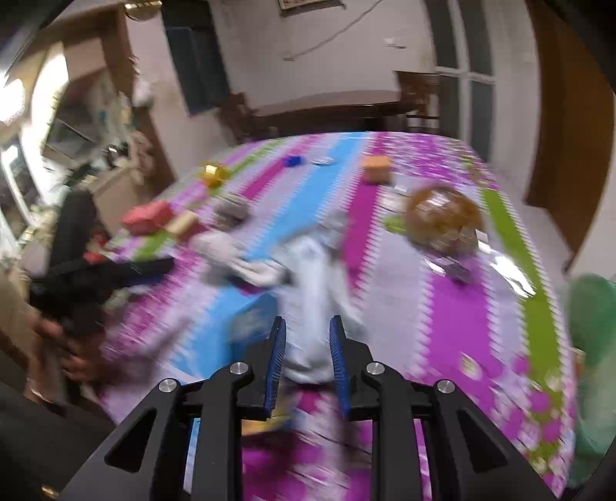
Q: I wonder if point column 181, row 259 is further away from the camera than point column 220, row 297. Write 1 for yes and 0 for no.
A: 1
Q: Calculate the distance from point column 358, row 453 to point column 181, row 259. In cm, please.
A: My estimate is 29.6 centimetres.
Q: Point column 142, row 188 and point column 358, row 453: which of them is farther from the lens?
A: I'd go with point column 142, row 188.
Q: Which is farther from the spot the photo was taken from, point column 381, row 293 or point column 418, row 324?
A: It's point column 381, row 293.
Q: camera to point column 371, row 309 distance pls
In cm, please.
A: Close to 18.2 centimetres.
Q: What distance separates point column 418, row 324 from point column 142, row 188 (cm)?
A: 202.6 centimetres
